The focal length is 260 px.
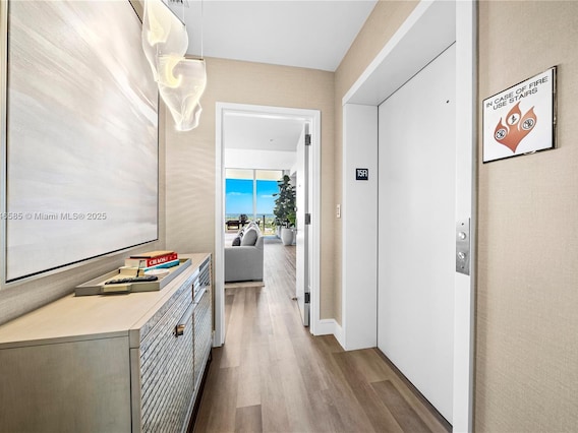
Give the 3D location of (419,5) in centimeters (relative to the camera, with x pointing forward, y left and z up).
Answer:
(120, -64, 102)

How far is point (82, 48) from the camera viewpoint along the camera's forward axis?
108 centimetres

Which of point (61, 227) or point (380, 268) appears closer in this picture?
point (61, 227)

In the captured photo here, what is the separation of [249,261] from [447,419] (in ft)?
10.8

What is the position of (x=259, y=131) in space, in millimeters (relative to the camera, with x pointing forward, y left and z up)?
(4669, 511, 1544)

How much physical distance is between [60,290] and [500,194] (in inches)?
66.2

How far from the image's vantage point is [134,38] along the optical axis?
1.54 meters

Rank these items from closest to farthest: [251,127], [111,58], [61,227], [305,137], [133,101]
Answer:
[61,227], [111,58], [133,101], [305,137], [251,127]

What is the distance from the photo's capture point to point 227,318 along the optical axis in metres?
2.89

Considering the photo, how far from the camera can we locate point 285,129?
447cm

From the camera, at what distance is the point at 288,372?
190cm

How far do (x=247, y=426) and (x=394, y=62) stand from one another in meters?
2.33

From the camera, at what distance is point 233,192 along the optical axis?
9680 mm

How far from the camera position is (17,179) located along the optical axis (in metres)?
0.80

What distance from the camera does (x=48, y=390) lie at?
2.40 ft

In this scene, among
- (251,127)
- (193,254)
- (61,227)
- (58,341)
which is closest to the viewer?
(58,341)

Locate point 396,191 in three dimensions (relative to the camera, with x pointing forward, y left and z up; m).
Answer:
(1.97, -0.85, 0.20)

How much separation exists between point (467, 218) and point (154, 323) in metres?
1.21

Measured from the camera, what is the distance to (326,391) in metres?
1.69

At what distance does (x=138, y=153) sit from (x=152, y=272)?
0.75m

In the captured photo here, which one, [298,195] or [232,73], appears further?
[298,195]

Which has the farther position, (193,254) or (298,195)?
(298,195)

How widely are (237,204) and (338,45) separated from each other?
7.93 meters
